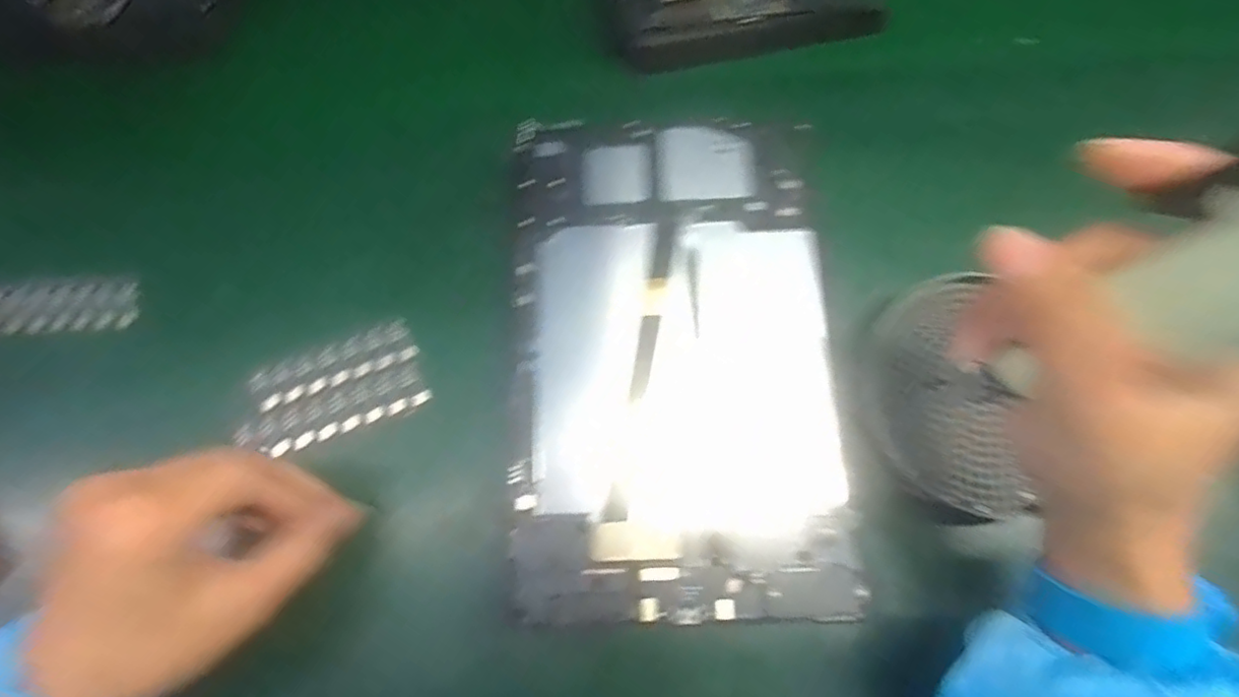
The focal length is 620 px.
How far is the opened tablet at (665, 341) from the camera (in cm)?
29.1
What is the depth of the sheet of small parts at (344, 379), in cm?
31.3
